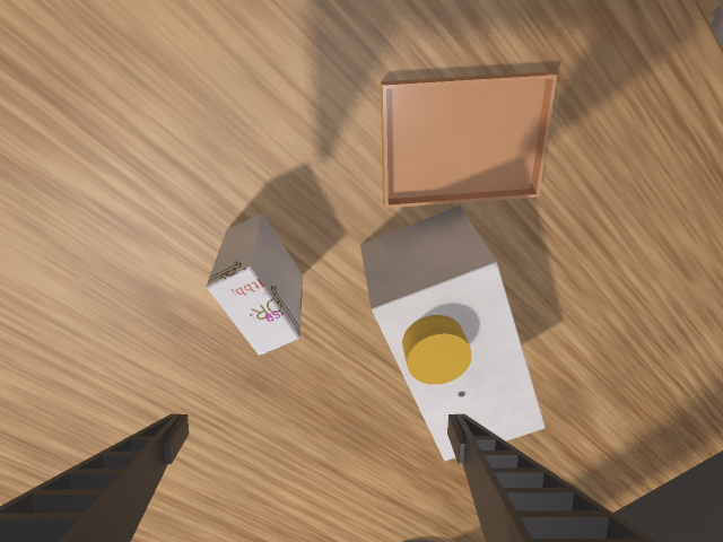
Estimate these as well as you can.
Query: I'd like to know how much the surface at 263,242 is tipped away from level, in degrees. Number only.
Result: 90
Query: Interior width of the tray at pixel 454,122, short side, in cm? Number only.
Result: 6
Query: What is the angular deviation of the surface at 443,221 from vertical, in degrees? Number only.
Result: 0
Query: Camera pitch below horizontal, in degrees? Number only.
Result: 59
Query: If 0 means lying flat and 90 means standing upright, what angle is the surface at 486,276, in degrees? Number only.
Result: 0
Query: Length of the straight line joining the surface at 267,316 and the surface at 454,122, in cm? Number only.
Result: 13
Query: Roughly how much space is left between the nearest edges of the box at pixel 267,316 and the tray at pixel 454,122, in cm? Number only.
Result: 6
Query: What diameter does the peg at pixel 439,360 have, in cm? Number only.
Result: 3
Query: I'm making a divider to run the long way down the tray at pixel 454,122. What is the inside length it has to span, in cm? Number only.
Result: 8
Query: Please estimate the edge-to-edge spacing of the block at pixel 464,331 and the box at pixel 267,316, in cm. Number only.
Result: 4
